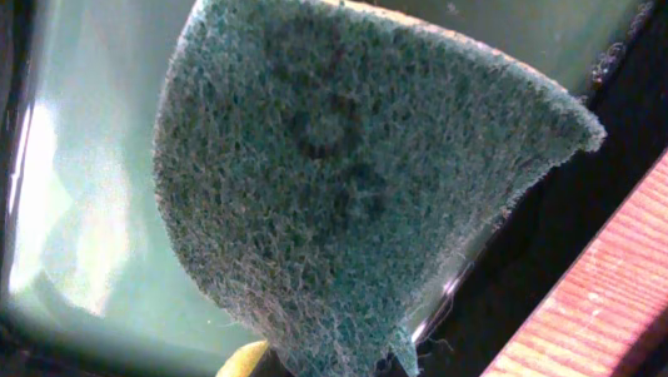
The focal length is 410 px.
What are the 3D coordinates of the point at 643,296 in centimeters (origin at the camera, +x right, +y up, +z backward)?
(14.5, -5.0, -18.9)

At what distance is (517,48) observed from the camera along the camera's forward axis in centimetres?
13.8

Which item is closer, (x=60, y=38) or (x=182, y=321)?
(x=60, y=38)

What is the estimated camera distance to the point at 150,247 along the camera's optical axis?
16.2 cm

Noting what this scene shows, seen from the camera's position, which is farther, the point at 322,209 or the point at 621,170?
the point at 621,170

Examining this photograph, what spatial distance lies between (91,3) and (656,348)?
286mm

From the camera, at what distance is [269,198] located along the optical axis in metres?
0.07

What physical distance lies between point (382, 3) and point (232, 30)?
0.08m

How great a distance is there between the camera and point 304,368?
69 mm

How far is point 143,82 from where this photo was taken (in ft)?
0.45

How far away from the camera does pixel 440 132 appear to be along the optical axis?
0.06 meters

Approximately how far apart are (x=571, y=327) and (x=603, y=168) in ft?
0.32

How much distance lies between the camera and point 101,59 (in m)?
0.13

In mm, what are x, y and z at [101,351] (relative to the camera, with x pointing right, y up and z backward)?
(-106, -74, -180)

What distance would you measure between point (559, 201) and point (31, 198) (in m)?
0.20

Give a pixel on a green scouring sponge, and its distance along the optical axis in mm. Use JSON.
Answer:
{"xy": [338, 183], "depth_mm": 63}

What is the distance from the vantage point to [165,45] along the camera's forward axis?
0.433 ft

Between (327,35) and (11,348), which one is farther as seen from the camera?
(11,348)
